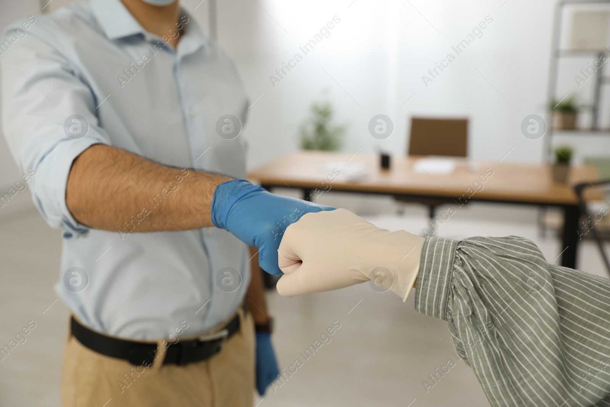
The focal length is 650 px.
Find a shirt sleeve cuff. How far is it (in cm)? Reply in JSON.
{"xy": [59, 181], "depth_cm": 90.6}
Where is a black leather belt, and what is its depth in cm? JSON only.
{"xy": [149, 349], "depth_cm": 116.1}
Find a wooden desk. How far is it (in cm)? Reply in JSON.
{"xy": [438, 185], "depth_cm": 255.1}
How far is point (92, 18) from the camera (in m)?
1.171
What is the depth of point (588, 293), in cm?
78.0
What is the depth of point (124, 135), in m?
1.109
